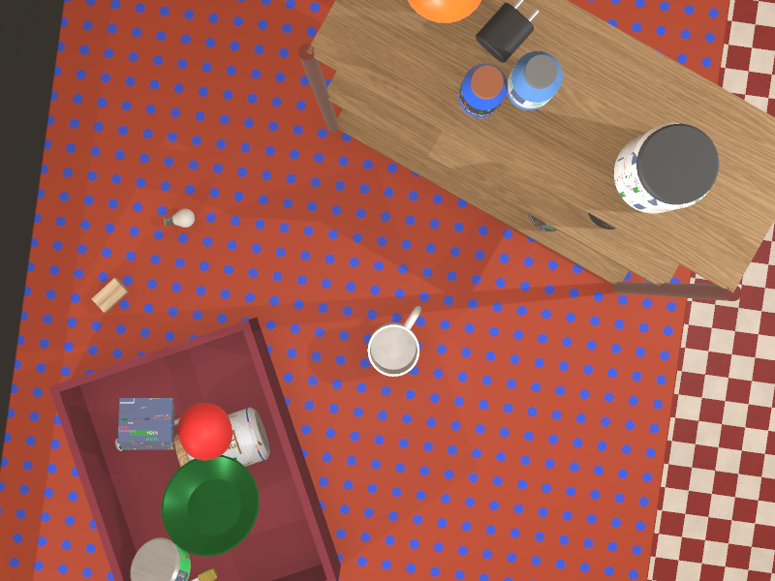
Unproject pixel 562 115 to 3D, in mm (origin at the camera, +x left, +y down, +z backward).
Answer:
(-177, -177, -1254)

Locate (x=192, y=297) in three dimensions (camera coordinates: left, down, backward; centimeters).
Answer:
(29.7, 1.1, -188.5)

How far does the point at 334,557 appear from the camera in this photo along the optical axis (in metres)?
1.845

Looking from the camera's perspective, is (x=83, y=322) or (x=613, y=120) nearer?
(x=613, y=120)

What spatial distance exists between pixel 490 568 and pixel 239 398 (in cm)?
46.3

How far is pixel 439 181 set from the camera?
1.872 meters

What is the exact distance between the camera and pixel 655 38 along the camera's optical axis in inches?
74.03

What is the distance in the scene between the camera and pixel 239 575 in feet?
6.190

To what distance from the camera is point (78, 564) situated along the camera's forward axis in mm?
1889

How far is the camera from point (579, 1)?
6.167ft

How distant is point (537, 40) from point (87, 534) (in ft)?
3.541

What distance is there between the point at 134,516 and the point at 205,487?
155mm

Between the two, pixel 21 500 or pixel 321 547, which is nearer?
pixel 321 547

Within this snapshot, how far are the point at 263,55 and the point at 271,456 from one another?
0.610 metres

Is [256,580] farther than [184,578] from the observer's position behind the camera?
Yes

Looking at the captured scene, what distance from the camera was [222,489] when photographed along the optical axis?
1801 millimetres

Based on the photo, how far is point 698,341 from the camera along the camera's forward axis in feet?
8.350
